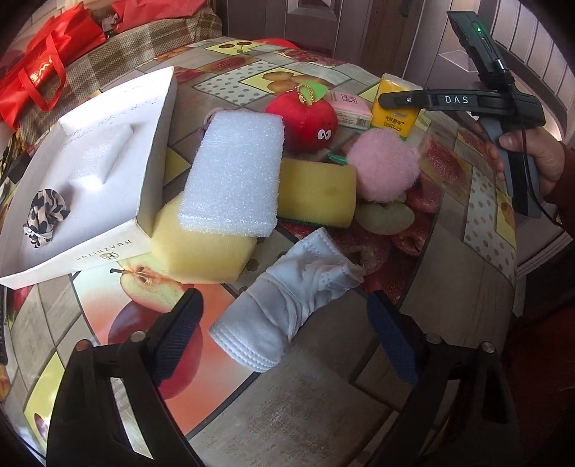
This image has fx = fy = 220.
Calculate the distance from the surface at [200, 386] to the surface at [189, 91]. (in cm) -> ~36.5 cm
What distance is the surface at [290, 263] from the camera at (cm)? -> ~11.3 cm
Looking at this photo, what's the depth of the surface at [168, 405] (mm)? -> ~95 mm
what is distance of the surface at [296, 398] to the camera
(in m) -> ~0.106 m
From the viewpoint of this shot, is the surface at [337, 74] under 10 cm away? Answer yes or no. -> No
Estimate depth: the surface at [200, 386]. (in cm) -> ~10.5 cm
